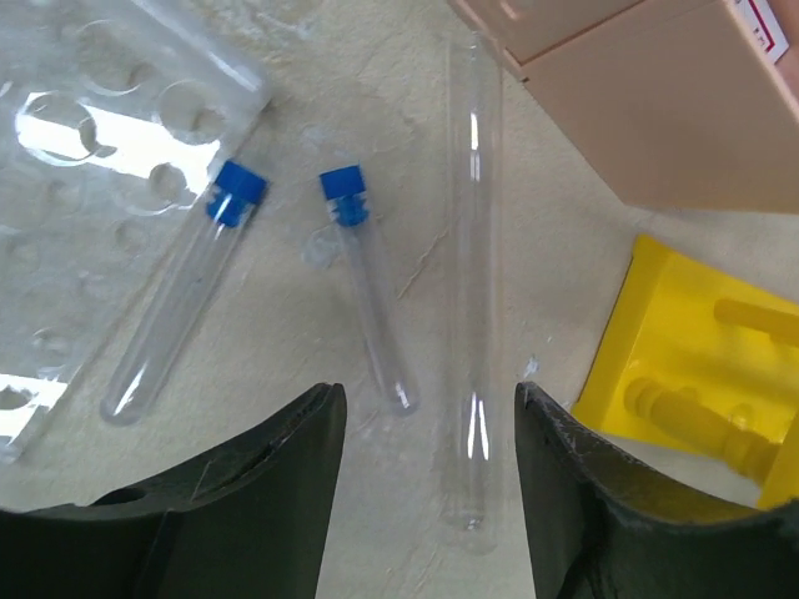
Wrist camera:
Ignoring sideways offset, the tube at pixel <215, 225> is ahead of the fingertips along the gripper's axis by 4.3 centimetres.
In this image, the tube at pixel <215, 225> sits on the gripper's left.
